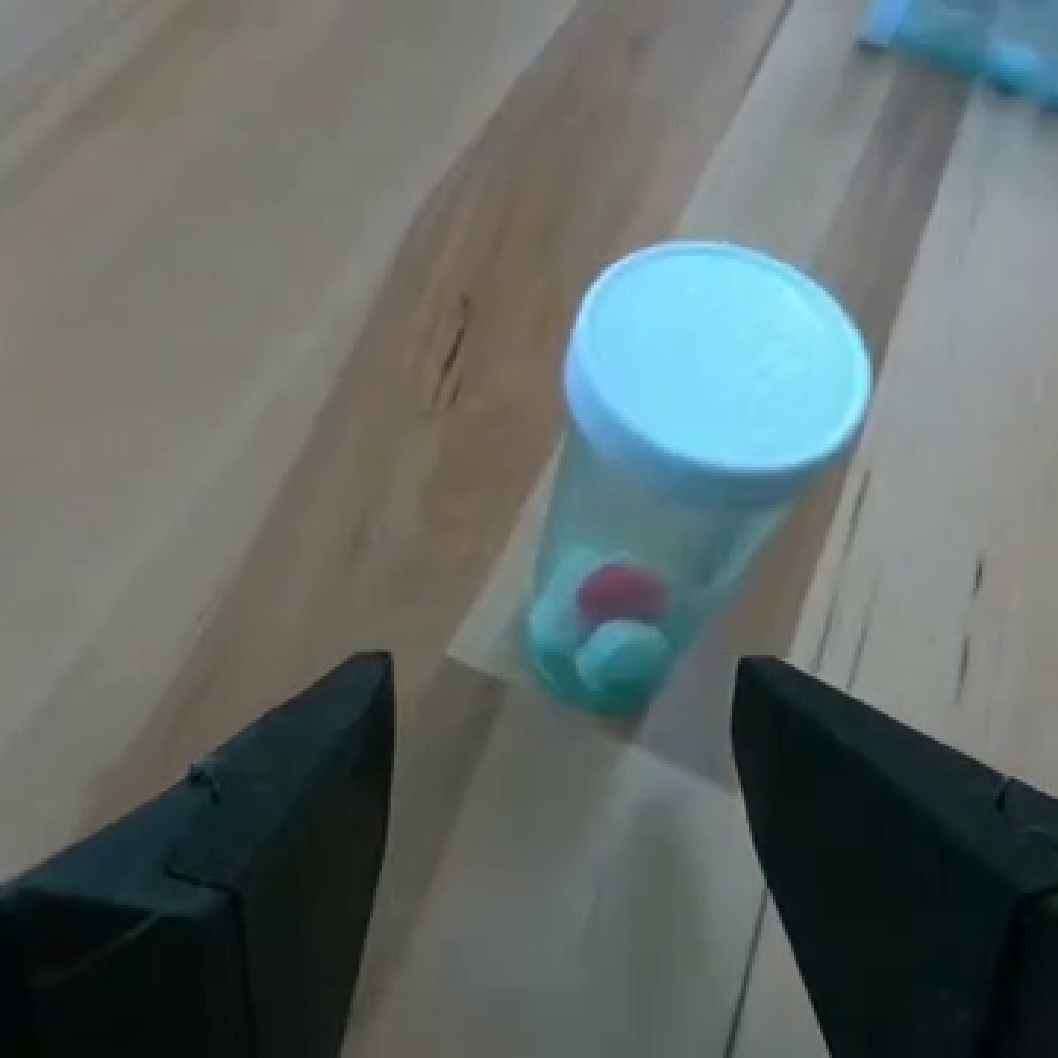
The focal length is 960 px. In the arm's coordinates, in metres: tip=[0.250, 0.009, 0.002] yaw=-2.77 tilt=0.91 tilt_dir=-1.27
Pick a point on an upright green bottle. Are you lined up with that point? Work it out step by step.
Upright green bottle: at (680, 483)
Spot straight below the gripper: (557, 762)
Offset right in the image ≈ 0.002 m
Offset up in the image ≈ 0.005 m
Image right, in the arm's axes = (cos(yaw), sin(yaw)) = (cos(-2.77), sin(-2.77)) = (-0.932, -0.363)
Image up, in the arm's axes = (-sin(yaw), cos(yaw)) = (0.363, -0.932)
Move = offset right · image right + offset up · image up = 0.002 · (-0.932, -0.363) + 0.005 · (0.363, -0.932) = (0.000, -0.005) m
New position = tip + move = (0.250, 0.009) + (0.000, -0.005) = (0.250, 0.004) m
Length of the move = √(0.000² + (-0.005)²) = 0.005 m
Lined up (within 0.02 m)? 0.005 < 0.02, so yes
